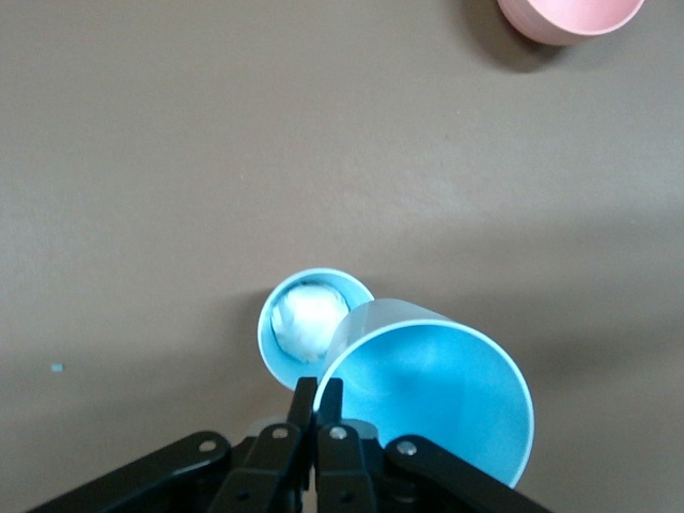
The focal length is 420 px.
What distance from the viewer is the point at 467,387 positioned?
0.18 m

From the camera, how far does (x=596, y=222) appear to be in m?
0.38

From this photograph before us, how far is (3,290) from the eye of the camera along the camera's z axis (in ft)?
0.94

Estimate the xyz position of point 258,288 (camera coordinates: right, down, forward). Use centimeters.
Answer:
(-6.7, 2.1, 32.1)

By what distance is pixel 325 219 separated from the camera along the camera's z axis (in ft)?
1.09

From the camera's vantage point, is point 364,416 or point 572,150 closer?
point 364,416

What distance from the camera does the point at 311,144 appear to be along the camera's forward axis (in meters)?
0.33

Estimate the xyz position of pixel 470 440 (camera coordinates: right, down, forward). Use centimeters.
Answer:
(5.2, 7.5, 17.1)

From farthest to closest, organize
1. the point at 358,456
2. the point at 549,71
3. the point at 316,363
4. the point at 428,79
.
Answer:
the point at 549,71, the point at 428,79, the point at 316,363, the point at 358,456

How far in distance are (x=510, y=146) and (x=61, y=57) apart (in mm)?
362

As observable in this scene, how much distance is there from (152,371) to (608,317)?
0.40m

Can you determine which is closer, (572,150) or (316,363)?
(316,363)

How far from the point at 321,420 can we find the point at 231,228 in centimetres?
21.7

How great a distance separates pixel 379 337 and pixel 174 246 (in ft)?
0.57

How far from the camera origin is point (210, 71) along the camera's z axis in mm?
318

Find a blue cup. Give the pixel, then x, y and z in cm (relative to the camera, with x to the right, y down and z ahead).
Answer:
(438, 389), at (4.5, 6.1, 19.8)

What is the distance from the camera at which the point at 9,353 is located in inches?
11.26

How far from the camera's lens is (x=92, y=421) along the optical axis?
29.5 cm
